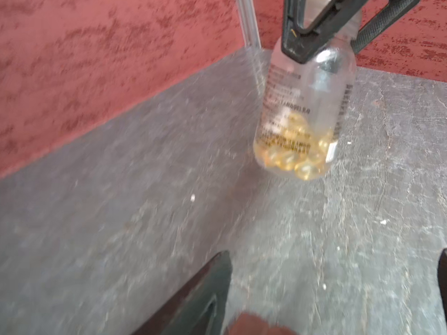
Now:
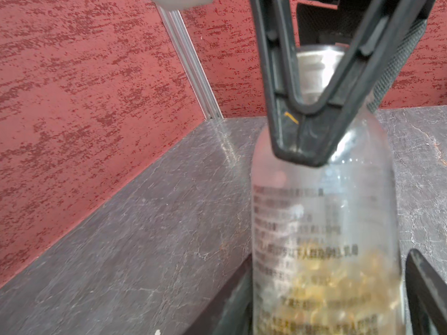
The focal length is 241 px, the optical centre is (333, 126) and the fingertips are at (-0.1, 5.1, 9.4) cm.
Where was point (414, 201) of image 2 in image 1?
[419, 162]
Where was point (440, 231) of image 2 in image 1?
[434, 190]
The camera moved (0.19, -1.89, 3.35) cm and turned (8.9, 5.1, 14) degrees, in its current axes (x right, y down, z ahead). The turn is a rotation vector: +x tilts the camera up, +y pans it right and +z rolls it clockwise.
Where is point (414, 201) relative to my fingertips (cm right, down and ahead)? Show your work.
Same point in image 1: (419, 162)
Lens distortion: small, but non-square pixels can throw off triangulation
Estimated depth ≈ 33.1 cm
Right of the camera ≈ 11.1 cm
Down from the camera ≈ 9.6 cm
From the fingertips = (right, down, depth) - fingertips = (11.1, 9.6, 33.1) - (-0.1, 5.1, 9.4) = (11.2, 4.5, 23.7) cm
Would the fingertips close on that exact spot? no
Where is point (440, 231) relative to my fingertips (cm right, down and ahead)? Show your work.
Same point in image 1: (434, 190)
Lens distortion: small, but non-square pixels can throw off triangulation
Estimated depth ≈ 28.8 cm
Right of the camera ≈ 12.8 cm
Down from the camera ≈ 11.7 cm
From the fingertips = (right, down, depth) - fingertips = (12.8, 11.7, 28.8) - (-0.1, 5.1, 9.4) = (12.9, 6.6, 19.4) cm
Would the fingertips close on that exact spot? no
